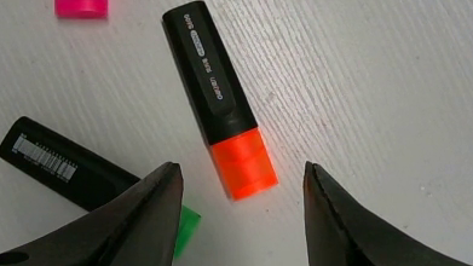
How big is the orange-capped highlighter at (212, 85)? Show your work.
Actual size ≈ 10.4 cm
Edges: (181, 6), (255, 192)
Size in the image = √((255 - 181)² + (192 - 6)²) = 200 px
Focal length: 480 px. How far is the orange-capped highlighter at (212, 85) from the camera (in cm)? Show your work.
Distance = focal length × actual size / size in the image = 480 × 10.4 / 200 = 25.0 cm
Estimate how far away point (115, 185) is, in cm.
23.7
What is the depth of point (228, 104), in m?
0.244
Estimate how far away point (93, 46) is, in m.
0.249
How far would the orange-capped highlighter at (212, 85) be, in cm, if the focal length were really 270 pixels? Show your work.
Distance = focal length × actual size / size in the image = 270 × 10.4 / 200 = 14.0 cm
